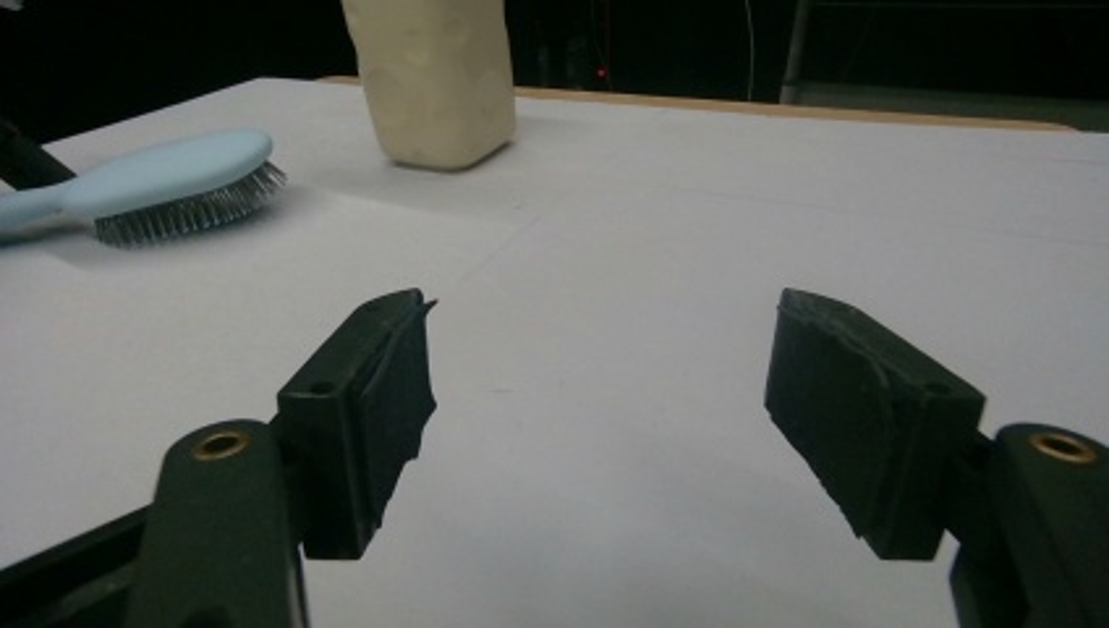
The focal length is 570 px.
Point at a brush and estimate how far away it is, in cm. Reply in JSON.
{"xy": [181, 187], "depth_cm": 31.1}
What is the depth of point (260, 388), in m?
0.215
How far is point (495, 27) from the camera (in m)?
0.357
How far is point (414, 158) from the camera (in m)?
0.379
